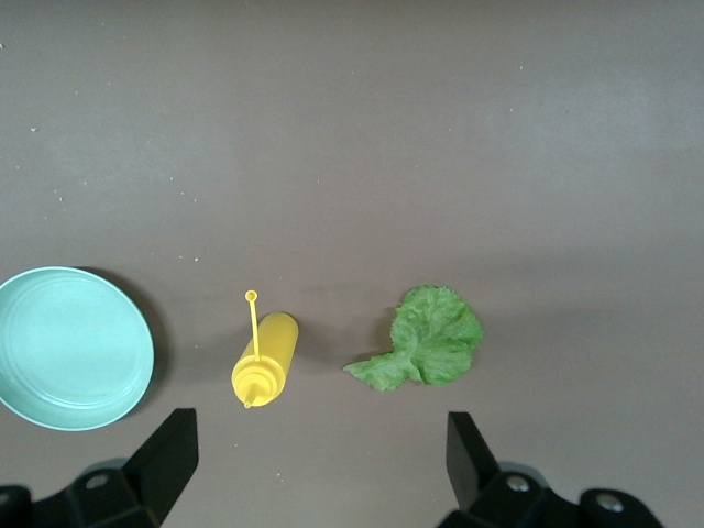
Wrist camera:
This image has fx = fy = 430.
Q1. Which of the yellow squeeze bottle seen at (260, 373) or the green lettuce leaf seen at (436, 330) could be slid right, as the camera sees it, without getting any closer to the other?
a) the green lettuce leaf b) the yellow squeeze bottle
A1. a)

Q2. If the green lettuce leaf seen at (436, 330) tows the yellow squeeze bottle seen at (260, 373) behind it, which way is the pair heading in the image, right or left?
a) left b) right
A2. b)

